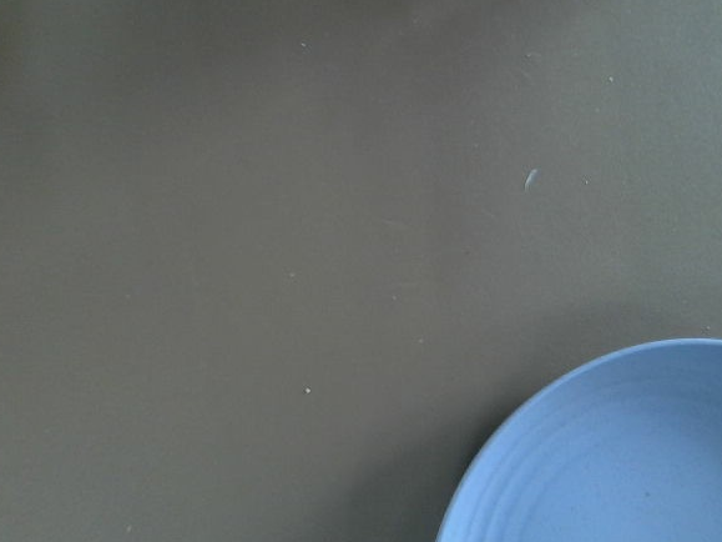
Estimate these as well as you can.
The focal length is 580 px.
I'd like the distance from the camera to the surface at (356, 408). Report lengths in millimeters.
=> Roughly 253 millimeters.
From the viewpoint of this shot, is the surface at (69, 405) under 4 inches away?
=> no
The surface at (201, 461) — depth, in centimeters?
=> Close to 24.8 centimeters.
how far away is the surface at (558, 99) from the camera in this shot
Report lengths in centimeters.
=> The camera is 25.9 centimeters from the surface at (558, 99).
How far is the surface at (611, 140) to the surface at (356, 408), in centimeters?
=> It's about 16.6 centimeters.
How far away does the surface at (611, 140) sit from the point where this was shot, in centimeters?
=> It's about 26.1 centimeters away.
